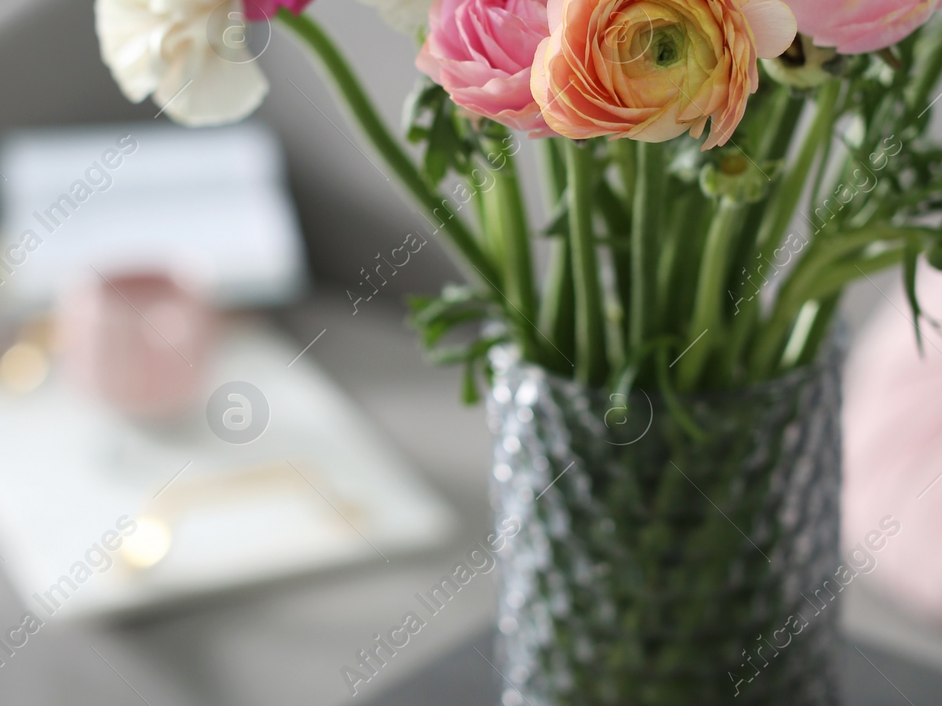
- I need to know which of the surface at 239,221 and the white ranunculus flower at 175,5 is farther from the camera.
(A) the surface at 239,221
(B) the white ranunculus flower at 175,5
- (A) the surface at 239,221
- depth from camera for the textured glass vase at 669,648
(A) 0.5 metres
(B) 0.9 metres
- (B) 0.9 metres
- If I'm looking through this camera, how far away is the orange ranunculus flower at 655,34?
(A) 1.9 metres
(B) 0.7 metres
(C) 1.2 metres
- (B) 0.7 metres
